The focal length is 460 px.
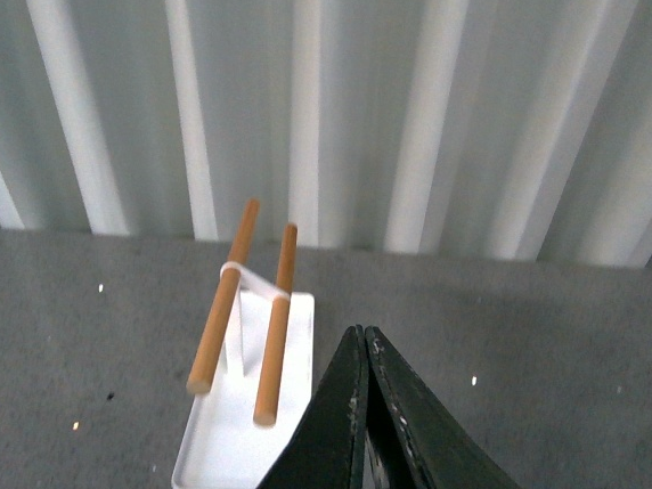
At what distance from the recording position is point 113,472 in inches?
13.94

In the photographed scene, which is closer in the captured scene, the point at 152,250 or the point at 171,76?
the point at 171,76

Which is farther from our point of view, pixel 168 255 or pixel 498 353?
pixel 168 255

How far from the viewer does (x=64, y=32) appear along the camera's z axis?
49.9 cm

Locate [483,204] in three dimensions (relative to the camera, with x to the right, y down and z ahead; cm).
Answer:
(22.7, -5.8, 66.1)

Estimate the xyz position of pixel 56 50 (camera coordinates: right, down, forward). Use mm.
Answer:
(-309, -222, 511)

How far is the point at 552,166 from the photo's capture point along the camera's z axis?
58.5cm

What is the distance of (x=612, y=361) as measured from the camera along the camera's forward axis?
503mm

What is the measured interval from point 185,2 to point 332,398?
50.9 centimetres

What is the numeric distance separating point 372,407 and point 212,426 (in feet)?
1.173

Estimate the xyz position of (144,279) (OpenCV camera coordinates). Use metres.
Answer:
(-0.234, 0.045, 0.576)

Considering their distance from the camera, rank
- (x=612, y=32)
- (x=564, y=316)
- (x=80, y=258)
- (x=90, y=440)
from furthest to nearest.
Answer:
(x=80, y=258), (x=564, y=316), (x=612, y=32), (x=90, y=440)

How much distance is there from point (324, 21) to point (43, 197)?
484 millimetres

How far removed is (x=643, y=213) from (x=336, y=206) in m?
0.410

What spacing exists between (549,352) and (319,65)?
1.351ft

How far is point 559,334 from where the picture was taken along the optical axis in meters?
0.537

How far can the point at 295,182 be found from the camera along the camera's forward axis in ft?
2.051

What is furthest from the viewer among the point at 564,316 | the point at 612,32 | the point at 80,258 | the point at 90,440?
the point at 80,258

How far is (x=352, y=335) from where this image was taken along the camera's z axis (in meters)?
0.093

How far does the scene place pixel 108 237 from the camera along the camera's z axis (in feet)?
2.181

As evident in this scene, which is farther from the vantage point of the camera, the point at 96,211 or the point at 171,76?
the point at 96,211

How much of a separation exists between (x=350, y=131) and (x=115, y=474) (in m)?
0.448

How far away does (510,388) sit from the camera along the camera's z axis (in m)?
0.459
